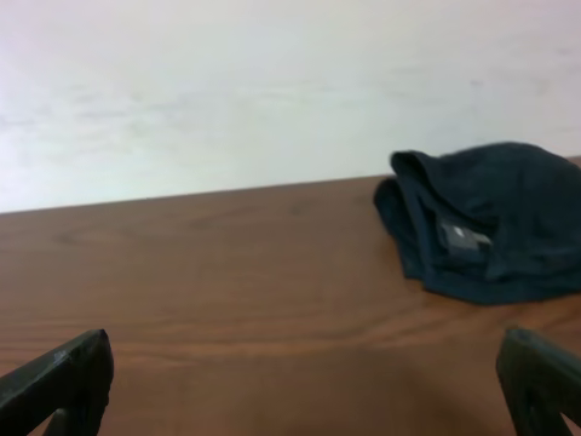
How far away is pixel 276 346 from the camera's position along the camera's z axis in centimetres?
33.6

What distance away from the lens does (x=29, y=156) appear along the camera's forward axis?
61.0cm

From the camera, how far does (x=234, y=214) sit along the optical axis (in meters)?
0.56

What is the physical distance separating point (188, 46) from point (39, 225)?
347mm

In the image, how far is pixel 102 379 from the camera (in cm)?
9.3

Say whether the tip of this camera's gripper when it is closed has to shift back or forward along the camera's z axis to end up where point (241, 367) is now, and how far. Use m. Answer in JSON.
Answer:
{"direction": "forward", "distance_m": 0.226}

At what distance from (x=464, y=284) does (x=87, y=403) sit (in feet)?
1.12

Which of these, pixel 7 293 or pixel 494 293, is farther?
pixel 7 293

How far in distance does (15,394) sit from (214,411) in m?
0.25

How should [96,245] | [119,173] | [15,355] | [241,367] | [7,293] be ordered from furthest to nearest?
[119,173], [96,245], [7,293], [15,355], [241,367]

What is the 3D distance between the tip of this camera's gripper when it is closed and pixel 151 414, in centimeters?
24.9

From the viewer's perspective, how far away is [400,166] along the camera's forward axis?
50.1 centimetres

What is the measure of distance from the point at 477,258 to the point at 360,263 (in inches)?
4.68

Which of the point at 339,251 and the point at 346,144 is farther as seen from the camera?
the point at 346,144

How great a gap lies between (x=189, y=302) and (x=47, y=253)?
24.8cm

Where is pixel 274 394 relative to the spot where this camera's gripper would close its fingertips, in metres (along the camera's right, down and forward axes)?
(-0.014, 0.098, 0.200)

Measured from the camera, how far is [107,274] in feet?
1.52

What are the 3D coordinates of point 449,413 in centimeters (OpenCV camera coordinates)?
(10.9, 13.4, 26.5)

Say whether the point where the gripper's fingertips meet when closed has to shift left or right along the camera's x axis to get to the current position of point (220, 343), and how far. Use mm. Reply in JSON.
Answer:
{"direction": "left", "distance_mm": 63}

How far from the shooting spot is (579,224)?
356 mm

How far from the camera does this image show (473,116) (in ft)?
1.90

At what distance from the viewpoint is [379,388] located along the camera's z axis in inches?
11.40

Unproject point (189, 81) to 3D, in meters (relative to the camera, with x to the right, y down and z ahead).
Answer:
(-0.142, -0.193, 0.558)

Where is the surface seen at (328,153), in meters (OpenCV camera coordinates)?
(0.059, -0.100, 0.606)

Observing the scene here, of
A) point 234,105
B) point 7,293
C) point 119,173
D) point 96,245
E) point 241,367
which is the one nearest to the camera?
point 241,367

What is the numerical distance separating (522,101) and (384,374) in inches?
18.95

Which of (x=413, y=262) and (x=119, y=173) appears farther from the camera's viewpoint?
(x=119, y=173)
